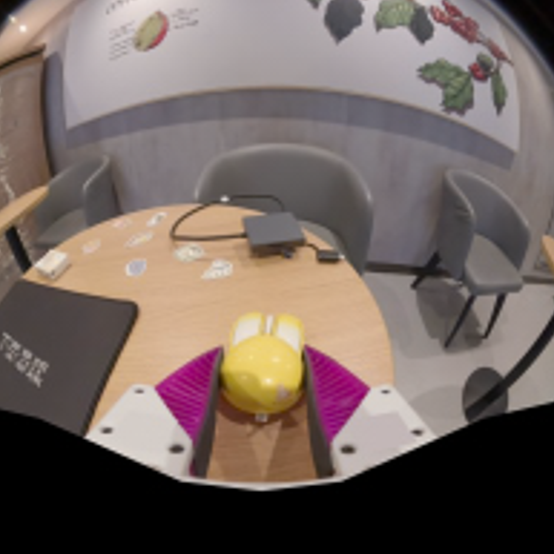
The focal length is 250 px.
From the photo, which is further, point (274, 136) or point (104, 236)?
point (274, 136)

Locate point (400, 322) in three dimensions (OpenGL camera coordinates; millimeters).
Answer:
(698, -265, -1283)

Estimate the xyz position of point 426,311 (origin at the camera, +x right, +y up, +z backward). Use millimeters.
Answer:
(916, -221, -1332)

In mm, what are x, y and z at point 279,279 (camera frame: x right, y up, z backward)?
(3, -3, -290)

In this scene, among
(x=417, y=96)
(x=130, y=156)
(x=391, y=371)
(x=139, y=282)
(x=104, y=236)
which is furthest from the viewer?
(x=130, y=156)

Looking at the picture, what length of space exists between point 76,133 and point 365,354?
1.994m

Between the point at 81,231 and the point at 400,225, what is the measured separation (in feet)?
6.056

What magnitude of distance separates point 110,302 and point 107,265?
9.2cm

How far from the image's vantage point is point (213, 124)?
1.081 metres

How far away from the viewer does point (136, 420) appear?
69 millimetres

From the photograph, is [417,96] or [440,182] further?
[440,182]

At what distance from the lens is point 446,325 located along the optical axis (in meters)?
1.240

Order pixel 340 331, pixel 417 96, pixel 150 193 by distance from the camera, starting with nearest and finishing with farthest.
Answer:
pixel 340 331, pixel 417 96, pixel 150 193

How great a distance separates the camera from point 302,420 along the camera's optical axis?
0.543ft

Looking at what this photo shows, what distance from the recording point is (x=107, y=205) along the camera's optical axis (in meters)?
1.207

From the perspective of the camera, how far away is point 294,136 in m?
1.096

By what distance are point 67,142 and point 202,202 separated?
4.942 feet

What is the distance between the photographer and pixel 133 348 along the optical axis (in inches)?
8.08

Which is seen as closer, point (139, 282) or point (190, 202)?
point (139, 282)

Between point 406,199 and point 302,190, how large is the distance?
2.151 ft

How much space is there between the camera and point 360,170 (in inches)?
46.17

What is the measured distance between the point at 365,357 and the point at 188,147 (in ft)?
4.432

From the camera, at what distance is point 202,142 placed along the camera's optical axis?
114.8cm
